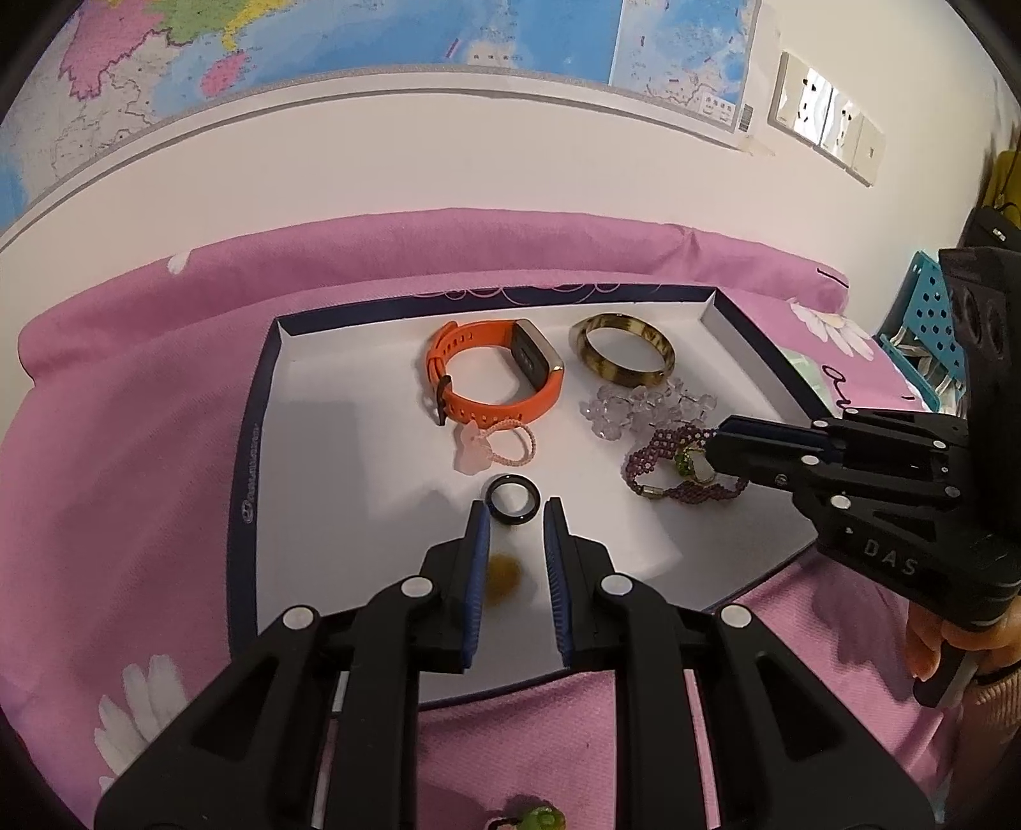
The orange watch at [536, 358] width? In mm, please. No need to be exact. 63mm.
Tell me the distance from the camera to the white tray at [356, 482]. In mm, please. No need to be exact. 152mm.
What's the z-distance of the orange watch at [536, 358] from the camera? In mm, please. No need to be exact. 190mm.
